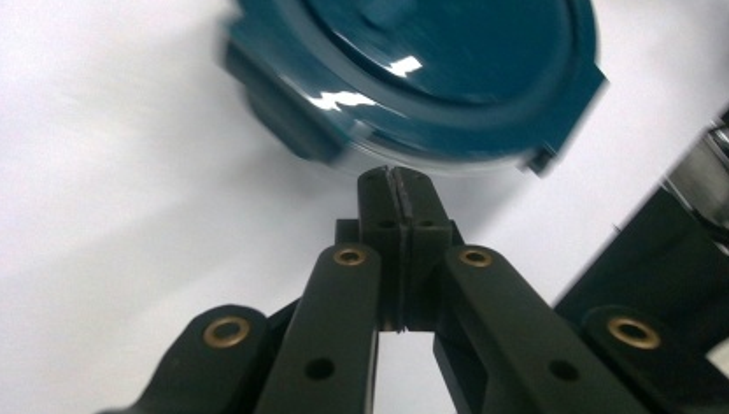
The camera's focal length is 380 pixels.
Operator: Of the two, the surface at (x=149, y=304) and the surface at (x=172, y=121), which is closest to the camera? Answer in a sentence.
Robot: The surface at (x=149, y=304) is closer.
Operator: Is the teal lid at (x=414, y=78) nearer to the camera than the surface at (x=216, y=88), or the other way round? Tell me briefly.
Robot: the teal lid at (x=414, y=78)
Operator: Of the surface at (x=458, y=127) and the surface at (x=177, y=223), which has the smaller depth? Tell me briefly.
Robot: the surface at (x=458, y=127)
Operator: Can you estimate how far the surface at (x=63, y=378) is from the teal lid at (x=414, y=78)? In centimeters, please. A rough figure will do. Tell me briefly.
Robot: Estimated: 15cm.
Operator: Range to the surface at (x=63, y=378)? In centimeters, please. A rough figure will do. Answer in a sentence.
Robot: I'd estimate 12cm.
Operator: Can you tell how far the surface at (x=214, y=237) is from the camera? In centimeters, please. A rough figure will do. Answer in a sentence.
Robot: That's 15cm.
